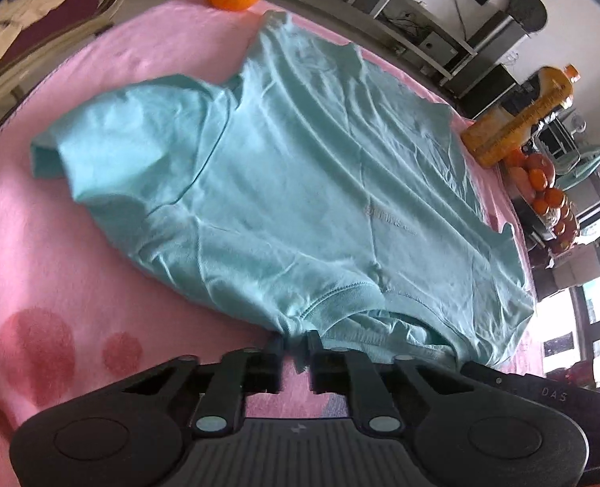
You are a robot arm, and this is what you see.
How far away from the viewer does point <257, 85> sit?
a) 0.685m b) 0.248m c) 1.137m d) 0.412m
b)
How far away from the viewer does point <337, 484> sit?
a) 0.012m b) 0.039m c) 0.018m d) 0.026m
b)
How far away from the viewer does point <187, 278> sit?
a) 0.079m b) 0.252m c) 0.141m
c)
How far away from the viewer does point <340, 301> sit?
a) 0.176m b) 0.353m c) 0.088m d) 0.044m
a)
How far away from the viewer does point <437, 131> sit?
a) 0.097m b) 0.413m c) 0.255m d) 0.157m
b)
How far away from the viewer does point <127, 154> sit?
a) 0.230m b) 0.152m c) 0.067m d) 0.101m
b)
